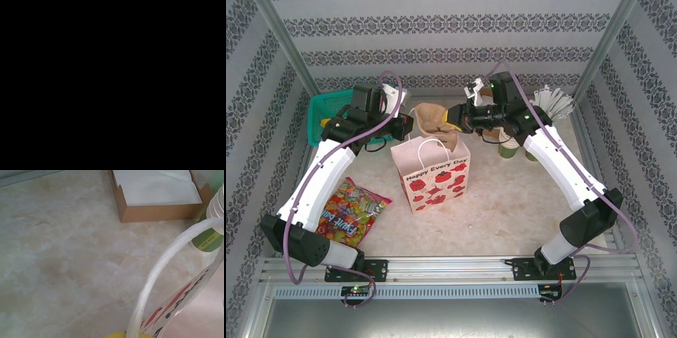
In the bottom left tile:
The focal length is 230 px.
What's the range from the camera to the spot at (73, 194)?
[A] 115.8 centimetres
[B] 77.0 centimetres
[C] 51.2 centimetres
C
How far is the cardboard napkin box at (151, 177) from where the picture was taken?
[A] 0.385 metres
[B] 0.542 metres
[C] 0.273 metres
B
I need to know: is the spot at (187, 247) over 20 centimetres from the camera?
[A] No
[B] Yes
B
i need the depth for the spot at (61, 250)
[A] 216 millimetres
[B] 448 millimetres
B
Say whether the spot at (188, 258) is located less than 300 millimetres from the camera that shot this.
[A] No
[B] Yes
A
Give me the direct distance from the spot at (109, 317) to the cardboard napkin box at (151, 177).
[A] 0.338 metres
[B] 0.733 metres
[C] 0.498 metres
A
